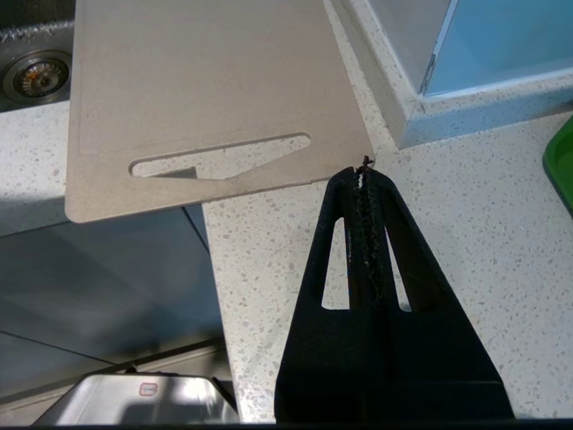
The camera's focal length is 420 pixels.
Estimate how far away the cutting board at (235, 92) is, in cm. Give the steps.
Real size ≈ 25.6 cm
Edges: (72, 92), (352, 92)
Size in pixels = 352 - 72 = 280 px
Depth = focal length · real size / size in pixels = 420 · 25.6 / 280 = 38.4 cm
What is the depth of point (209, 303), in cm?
76.8
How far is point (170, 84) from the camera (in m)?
0.387
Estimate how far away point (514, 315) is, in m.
0.300
